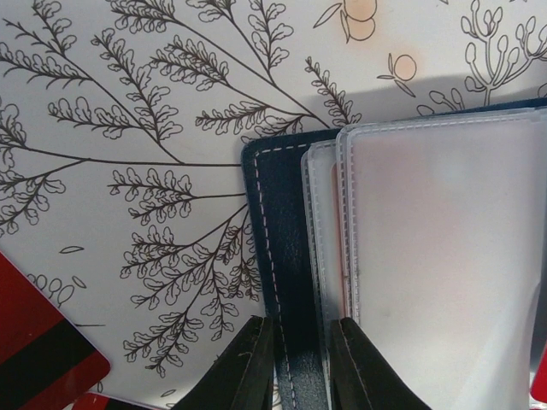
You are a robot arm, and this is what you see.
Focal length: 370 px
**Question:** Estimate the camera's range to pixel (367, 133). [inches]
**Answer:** It's 3.4in away.

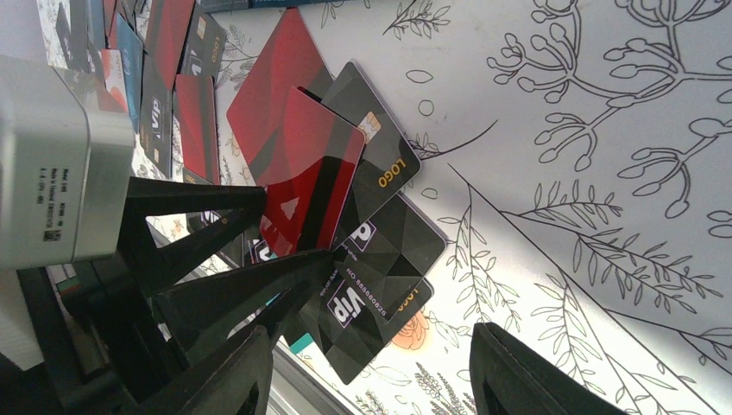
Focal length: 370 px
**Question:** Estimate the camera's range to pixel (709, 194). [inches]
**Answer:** It's 3.4in away.

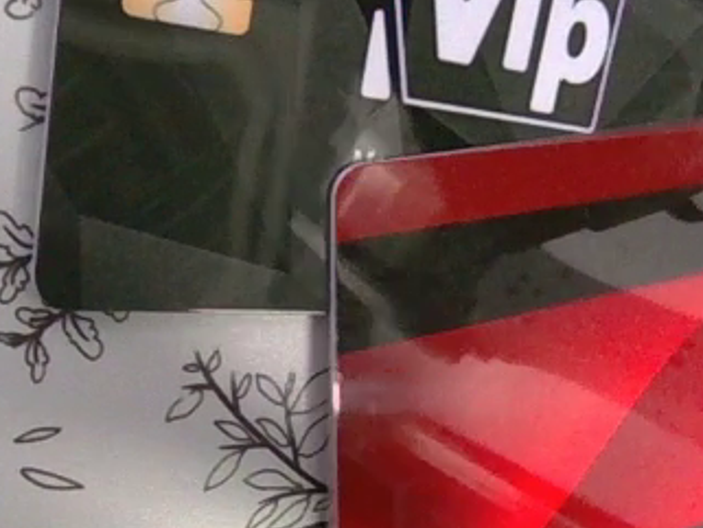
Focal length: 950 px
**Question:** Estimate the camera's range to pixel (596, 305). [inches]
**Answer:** It's 4.3in away.

